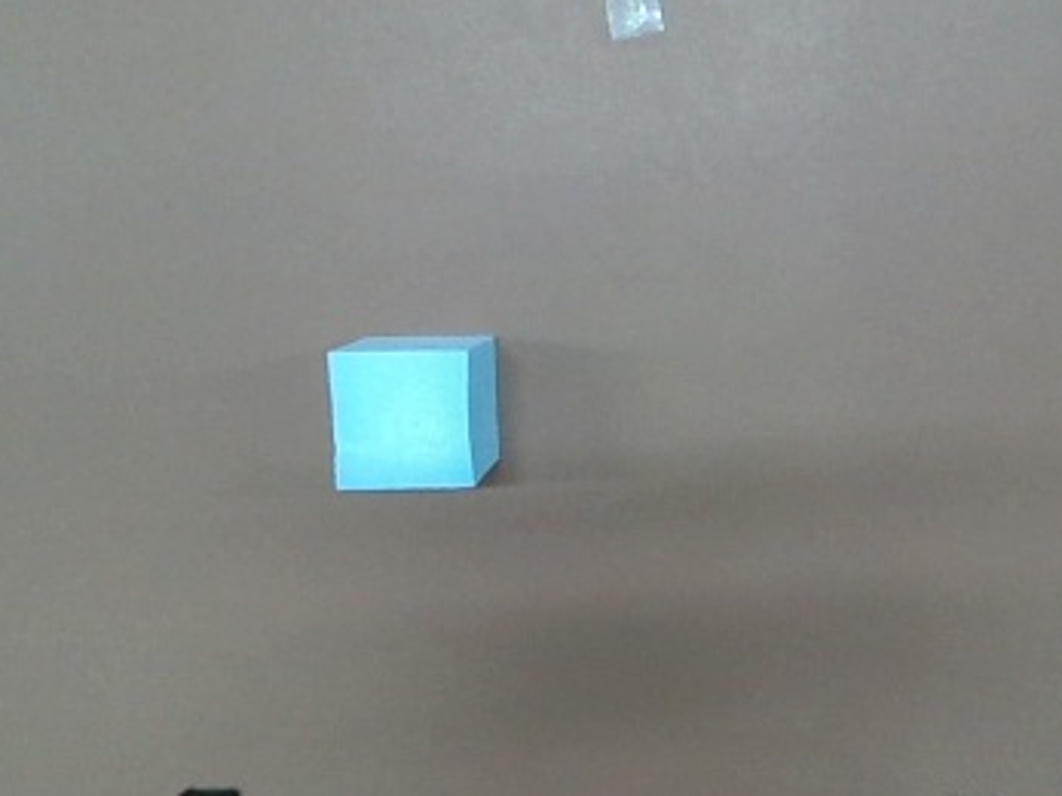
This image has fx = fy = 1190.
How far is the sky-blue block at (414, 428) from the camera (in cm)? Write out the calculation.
True size ≈ 6.5 cm
Edges: (412, 337), (416, 487)
Apparent size = √((416 − 412)² + (487 − 337)²) = 150 px
Depth = focal length × true size / apparent size = 1190 × 6.5 / 150 = 51.6 cm
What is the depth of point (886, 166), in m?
0.540
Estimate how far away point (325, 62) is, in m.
0.538
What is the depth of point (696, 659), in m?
0.581
